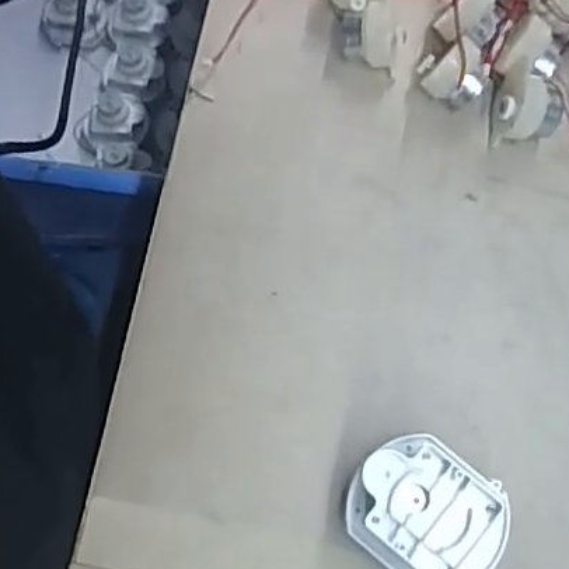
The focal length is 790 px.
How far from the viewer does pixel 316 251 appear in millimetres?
399

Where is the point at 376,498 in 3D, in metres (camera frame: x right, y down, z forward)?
(0.038, 0.088, 0.319)

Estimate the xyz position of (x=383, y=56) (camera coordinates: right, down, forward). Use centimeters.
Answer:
(5.0, -11.4, 40.8)

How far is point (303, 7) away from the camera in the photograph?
1.420 ft

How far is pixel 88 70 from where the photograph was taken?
0.878 meters

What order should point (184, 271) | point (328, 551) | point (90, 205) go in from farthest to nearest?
1. point (90, 205)
2. point (184, 271)
3. point (328, 551)

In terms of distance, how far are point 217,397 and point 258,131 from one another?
138 millimetres

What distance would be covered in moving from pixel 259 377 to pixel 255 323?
0.027 m

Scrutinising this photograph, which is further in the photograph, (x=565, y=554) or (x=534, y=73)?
(x=534, y=73)

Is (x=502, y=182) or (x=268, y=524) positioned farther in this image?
(x=502, y=182)

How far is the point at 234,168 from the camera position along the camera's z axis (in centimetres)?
40.8

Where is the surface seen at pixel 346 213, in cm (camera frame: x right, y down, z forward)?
(3.1, -3.5, 40.3)

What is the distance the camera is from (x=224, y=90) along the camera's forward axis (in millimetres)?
417

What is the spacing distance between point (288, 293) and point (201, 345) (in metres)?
0.050

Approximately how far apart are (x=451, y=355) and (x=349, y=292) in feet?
0.194

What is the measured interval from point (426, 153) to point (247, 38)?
0.362 ft

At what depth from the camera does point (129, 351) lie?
0.386m

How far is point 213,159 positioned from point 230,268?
57 mm

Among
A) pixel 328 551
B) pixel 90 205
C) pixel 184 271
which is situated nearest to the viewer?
pixel 328 551

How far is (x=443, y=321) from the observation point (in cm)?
38.9

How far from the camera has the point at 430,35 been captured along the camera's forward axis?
0.430m

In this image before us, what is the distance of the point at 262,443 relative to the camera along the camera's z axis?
0.378m
